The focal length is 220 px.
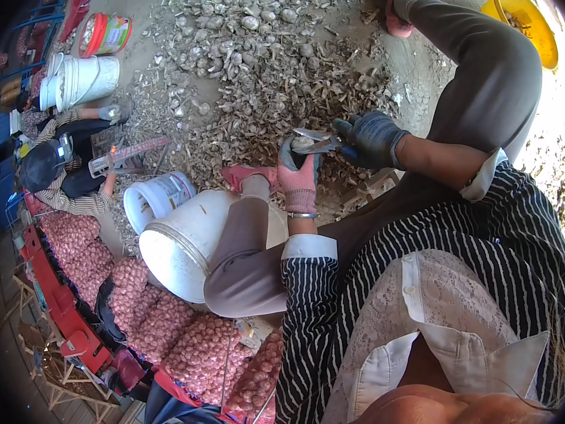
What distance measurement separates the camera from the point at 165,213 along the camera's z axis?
699mm

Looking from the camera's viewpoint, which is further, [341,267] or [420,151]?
[341,267]

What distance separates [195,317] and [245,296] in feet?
4.105

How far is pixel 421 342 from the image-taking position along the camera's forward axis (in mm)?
143

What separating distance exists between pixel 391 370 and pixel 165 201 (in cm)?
81.5

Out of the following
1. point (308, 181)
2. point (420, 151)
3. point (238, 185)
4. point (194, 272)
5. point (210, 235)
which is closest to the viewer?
point (420, 151)

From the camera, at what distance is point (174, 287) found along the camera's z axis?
0.688 metres

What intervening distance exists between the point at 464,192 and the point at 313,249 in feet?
0.910

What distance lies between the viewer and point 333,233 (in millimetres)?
512

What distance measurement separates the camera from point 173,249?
2.575ft

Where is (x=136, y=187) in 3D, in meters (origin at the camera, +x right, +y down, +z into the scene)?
(-0.568, -0.092, 0.701)

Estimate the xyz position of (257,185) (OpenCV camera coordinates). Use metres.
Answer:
(-0.080, -0.081, 0.673)

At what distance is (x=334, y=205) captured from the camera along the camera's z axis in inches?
29.01

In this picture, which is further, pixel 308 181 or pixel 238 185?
pixel 238 185

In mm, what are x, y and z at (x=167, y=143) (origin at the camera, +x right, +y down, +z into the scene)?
(-504, -296, 817)

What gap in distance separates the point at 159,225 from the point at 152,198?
199 millimetres

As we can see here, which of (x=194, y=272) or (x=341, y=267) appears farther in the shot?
(x=194, y=272)

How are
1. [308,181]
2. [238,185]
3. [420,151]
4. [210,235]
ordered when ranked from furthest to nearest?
[238,185], [210,235], [308,181], [420,151]

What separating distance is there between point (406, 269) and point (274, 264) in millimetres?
309

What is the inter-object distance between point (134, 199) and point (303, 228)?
775 millimetres

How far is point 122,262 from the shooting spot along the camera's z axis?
1.289m

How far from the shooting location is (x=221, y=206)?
0.751 m

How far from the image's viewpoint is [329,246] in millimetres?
405
